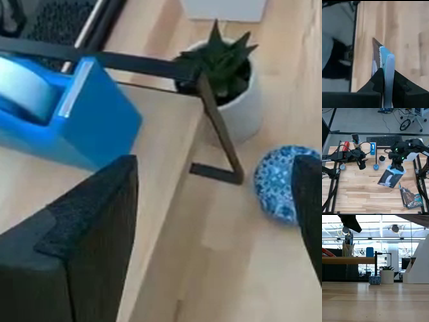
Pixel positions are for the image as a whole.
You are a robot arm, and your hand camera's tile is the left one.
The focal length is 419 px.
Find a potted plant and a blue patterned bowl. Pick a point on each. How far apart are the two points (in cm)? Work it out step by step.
Potted plant: at (223, 85), depth ≈ 34.0 cm
Blue patterned bowl: at (279, 182), depth ≈ 32.8 cm
Difference in the image plane ≈ 8.7 cm
Depth difference = 34.0 − 32.8 = 1.2 cm
Total distance = √(difference in the image plane² + depth difference²) = √(8.7² + 1.2²) = 8.8 cm
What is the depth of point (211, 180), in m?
0.388
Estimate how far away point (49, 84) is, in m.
0.244
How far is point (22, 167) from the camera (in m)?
0.270
